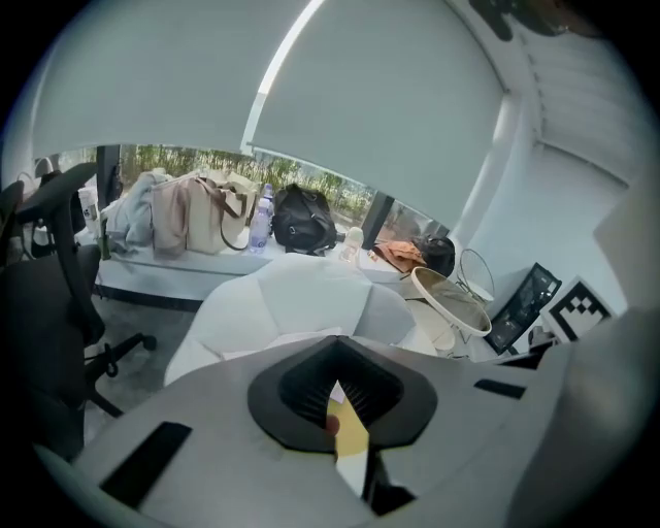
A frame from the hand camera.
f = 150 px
The range offset of the surface at [323, 244] beyond the surface at [244, 263] is 190 mm.
The estimated depth of the white petal-shaped seat at [308, 300] from the camera is 548 mm.
Comparing the surface at [416, 297] and the surface at [355, 234], the more distant object is the surface at [416, 297].
The surface at [299, 240] is at a depth of 694 mm.
In camera coordinates, the surface at [215, 194] has a depth of 451 mm.
The surface at [416, 297] and the white petal-shaped seat at [308, 300] are 1136 mm apart.
Judging by eye, the surface at [236, 132] is 445 mm from the camera.
As the crow flies, the surface at [299, 240] to the surface at [236, 132] is 536 mm.
